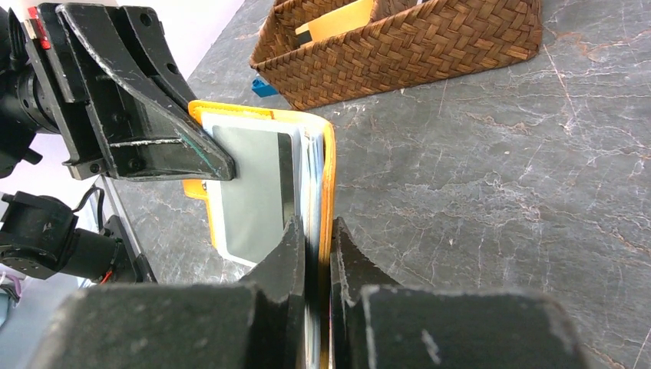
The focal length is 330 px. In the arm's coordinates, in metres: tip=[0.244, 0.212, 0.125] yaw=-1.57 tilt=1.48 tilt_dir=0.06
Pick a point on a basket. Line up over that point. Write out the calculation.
Basket: at (437, 40)
Going straight down, the gripper lands at: (413, 285)
Gap right in the image ≈ 0.065 m
Gap up in the image ≈ 0.168 m
Image right, in the arm's axes = (cos(yaw), sin(yaw)) = (cos(-1.57), sin(-1.57)) = (0.001, -1.000)
Image up, in the arm's axes = (-sin(yaw), cos(yaw)) = (1.000, 0.001)
Move = gap right · image right + gap up · image up = 0.065 · (0.001, -1.000) + 0.168 · (1.000, 0.001) = (0.168, -0.065) m
New position = tip + move = (0.244, 0.212) + (0.168, -0.065) = (0.412, 0.147) m
Length of the move = √(0.168² + (-0.065)²) = 0.180 m
Lined up before the move (within 0.02 m)? 0.180 ≥ 0.02, so no
